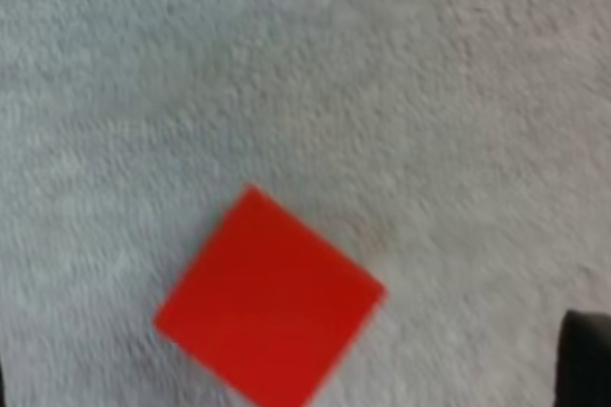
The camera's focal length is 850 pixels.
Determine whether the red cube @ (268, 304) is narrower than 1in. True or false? False
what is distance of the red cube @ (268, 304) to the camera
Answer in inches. 7.7in
